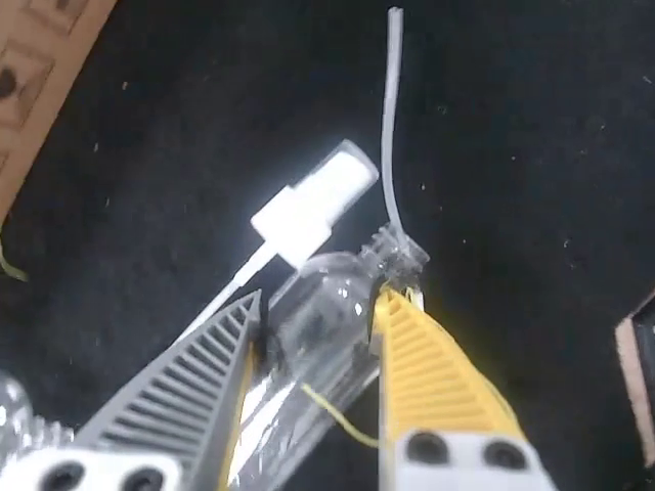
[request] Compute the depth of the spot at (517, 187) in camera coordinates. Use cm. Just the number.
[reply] 17.2
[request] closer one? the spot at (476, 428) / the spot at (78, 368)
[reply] spot at (476, 428)
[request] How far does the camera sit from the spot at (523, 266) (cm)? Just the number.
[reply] 17.4
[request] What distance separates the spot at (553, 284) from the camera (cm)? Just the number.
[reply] 17.5
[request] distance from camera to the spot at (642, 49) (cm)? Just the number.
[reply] 16.8
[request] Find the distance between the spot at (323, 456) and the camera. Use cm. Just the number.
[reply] 18.2
